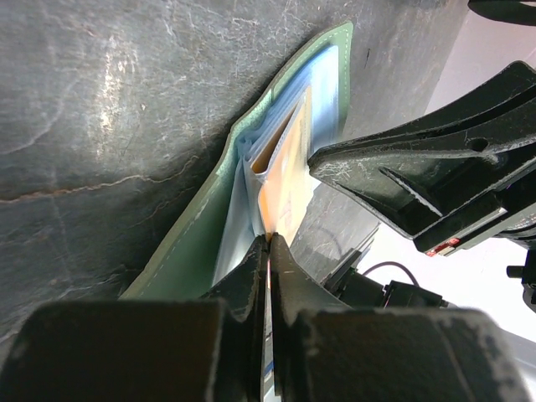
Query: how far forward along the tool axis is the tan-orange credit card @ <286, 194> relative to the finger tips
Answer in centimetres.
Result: 1.9 cm
